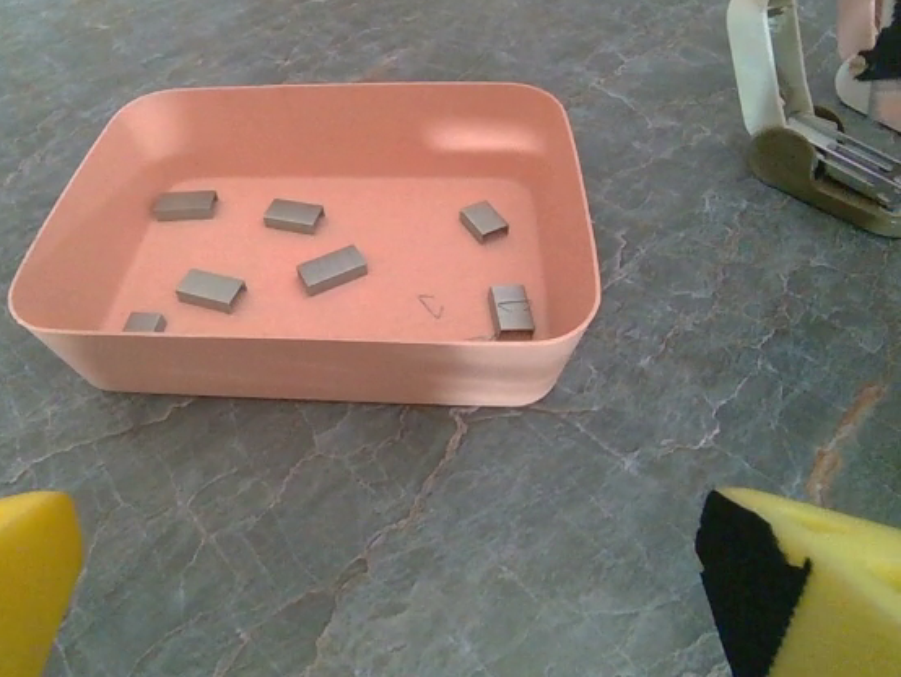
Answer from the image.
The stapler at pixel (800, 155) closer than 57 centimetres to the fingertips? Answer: yes
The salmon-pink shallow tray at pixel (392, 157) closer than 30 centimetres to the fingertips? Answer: yes
